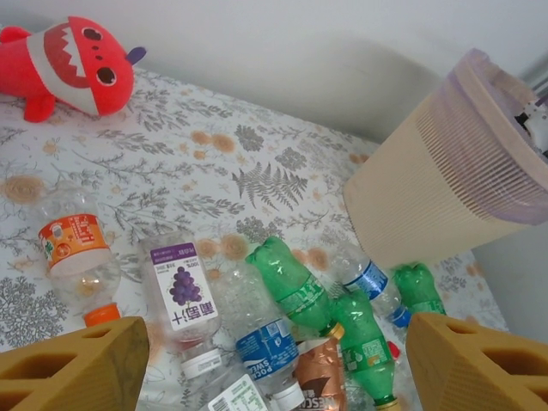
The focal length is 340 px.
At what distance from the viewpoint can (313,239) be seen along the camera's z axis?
0.57 meters

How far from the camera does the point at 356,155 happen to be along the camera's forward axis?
77.2cm

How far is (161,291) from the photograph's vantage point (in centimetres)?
35.8

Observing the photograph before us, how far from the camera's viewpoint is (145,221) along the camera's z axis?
434 mm

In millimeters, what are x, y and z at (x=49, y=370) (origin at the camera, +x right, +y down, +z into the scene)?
(-49, 36, 72)

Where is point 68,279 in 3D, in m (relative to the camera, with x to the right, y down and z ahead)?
(-0.193, 0.069, 0.313)

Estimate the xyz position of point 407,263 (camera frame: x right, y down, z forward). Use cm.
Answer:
(23.0, 10.0, 58.4)

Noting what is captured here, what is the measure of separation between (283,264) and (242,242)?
8.1cm

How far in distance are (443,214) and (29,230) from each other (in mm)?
519

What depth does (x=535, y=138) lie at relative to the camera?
488 millimetres

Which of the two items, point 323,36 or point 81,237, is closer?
point 81,237

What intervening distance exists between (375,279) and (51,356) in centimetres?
48.7

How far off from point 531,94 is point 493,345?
2.183ft

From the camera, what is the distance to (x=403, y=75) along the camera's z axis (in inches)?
29.14

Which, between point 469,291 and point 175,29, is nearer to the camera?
point 175,29

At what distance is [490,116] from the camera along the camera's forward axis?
410 mm

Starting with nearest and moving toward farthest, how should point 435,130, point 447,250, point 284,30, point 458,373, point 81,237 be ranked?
point 458,373, point 81,237, point 435,130, point 447,250, point 284,30

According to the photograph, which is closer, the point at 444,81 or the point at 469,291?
the point at 444,81

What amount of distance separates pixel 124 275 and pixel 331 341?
255 mm

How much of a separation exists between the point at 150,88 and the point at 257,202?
26.1 cm

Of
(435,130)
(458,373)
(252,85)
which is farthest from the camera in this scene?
(252,85)

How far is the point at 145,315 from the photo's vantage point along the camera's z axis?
37.5 cm

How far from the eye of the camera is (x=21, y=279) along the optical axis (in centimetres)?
33.5
